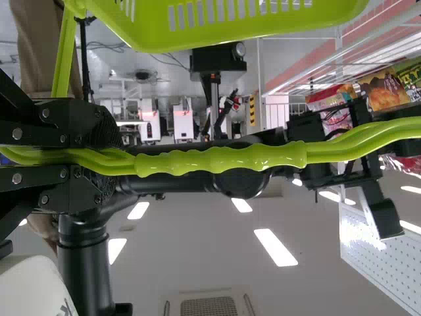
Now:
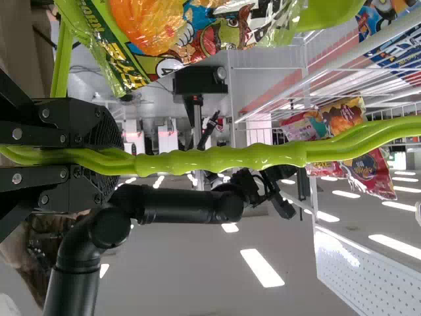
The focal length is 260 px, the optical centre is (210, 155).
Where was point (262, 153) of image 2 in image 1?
moved
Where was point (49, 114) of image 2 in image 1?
on the gripper
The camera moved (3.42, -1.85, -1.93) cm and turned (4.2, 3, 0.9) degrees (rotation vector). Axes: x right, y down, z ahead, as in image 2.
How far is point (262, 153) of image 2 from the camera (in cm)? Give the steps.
Same point in image 1: it moved, so can't triangulate
Estimated depth ≈ 14.5 cm
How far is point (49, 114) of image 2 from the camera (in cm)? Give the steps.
Same point in image 1: it moves with the camera, so can't triangulate
Estimated depth ≈ 13.3 cm
